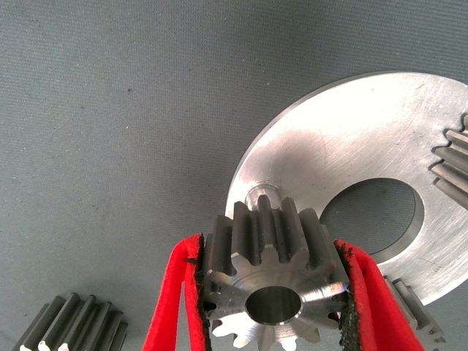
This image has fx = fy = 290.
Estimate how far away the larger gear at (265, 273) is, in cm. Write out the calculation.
True size ≈ 3.8 cm
Edge pixels: (204, 273), (345, 273)
Apparent size = 345 - 204 = 141 px
Distance from the camera = focal length * true size / apparent size = 290 * 3.8 / 141 = 7.8 cm
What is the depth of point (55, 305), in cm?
15.3
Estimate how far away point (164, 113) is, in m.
0.12
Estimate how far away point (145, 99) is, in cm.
11.2
